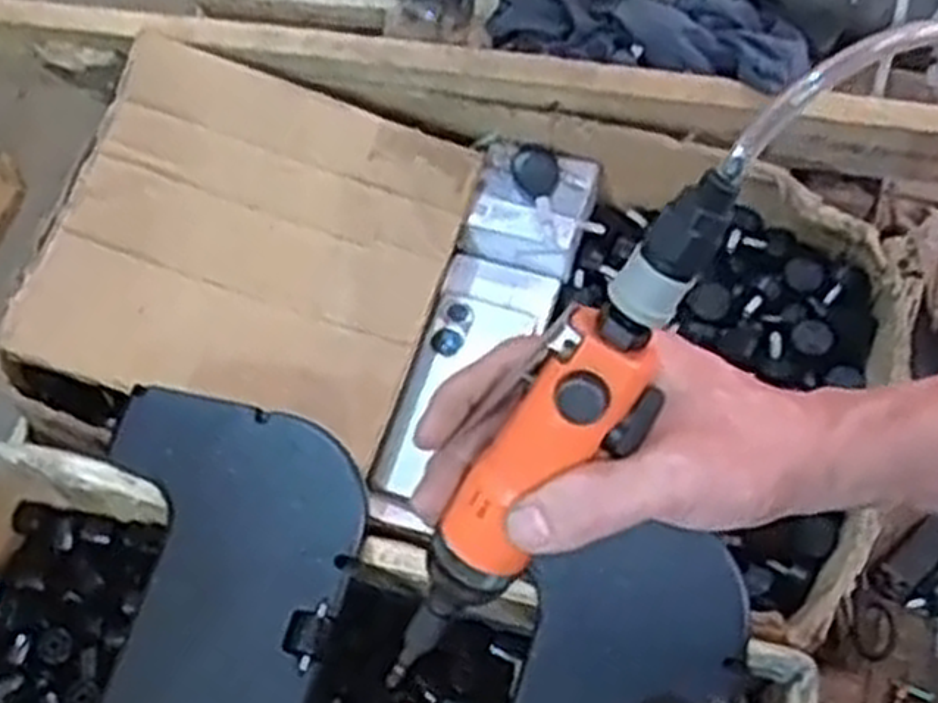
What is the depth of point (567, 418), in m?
0.442
